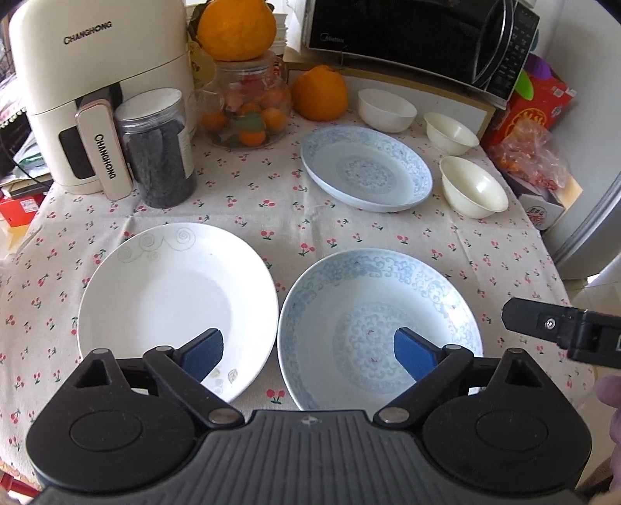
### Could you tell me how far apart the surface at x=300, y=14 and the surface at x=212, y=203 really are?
~35.8 centimeters

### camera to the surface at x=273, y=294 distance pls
It's 22.3 centimeters away.

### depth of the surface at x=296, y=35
Its depth is about 38.7 centimeters.

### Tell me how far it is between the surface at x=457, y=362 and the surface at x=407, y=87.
It's about 58.4 centimeters.

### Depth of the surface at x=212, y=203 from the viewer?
Somewhere near 31.2 centimeters.

